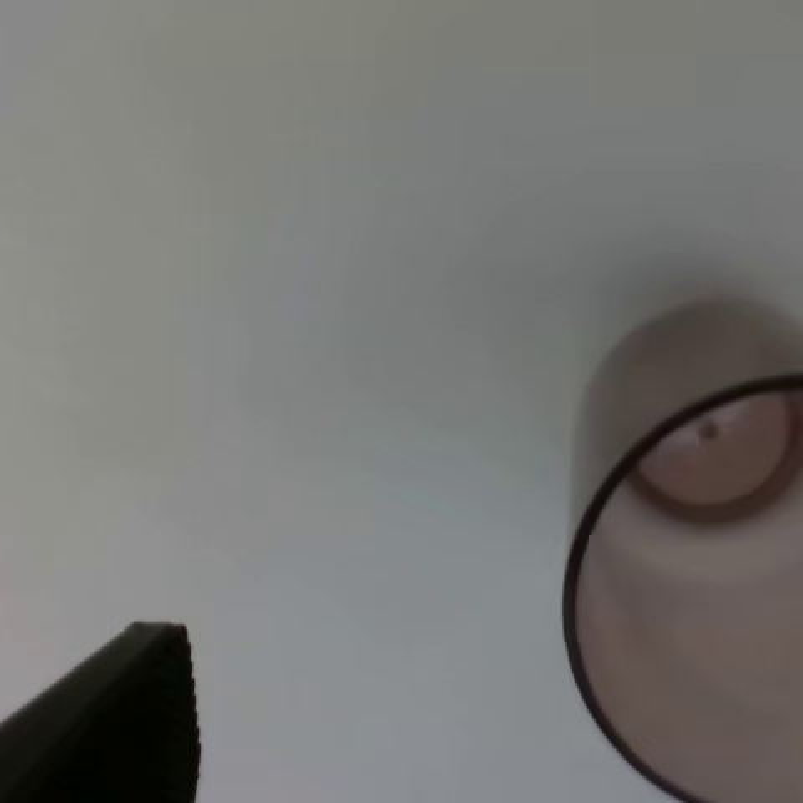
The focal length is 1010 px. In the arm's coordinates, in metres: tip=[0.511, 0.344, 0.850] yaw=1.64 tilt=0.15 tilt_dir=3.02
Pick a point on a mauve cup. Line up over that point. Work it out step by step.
Mauve cup: pixel (777, 494)
Going straight down, the gripper lands at: (488, 393)
Gap right in the picture ≈ 0.071 m
Gap up in the picture ≈ -0.026 m
Picture right, in the arm's axes = (cos(yaw), sin(yaw)) = (cos(1.64), sin(1.64)) = (-0.069, 0.998)
Picture up, in the arm's axes = (-sin(yaw), cos(yaw)) = (-0.998, -0.069)
Move = gap right × picture right + gap up × picture up = 0.071 × (-0.069, 0.998) + (-0.026) × (-0.998, -0.069) = (0.021, 0.073) m
New position = tip + move = (0.511, 0.344) + (0.021, 0.073) = (0.532, 0.417) m
Length of the move = √(0.021² + 0.073²) = 0.076 m
Lined up to begin with (within 0.02 m)? 0.076 ≥ 0.02, so no
